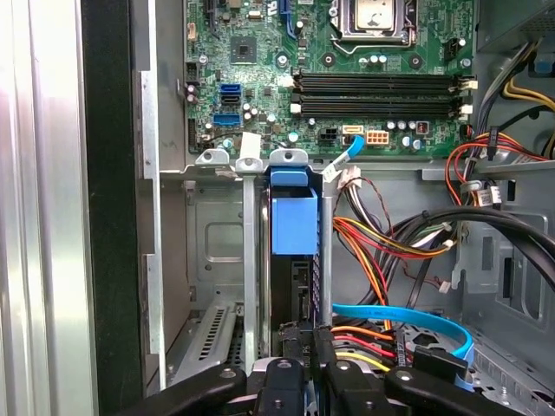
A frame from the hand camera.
From the lens, the motherboard near (329, 61) is about 29 centimetres away.
Depth comparison of pixel (503, 94) and the disk near (293, 224): the farther is pixel (503, 94).
Relative to the camera, pixel (505, 254) sits at a depth of 28 centimetres.
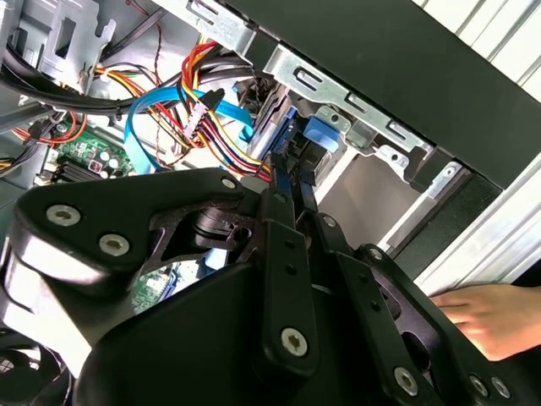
From the lens, pixel (242, 112) is about 21 centimetres away.
Depth comparison of pixel (106, 118) and pixel (504, 82): the farther is pixel (106, 118).
Relative to the camera, the blue-framed disk near (320, 139) sits at a depth of 16 centimetres.
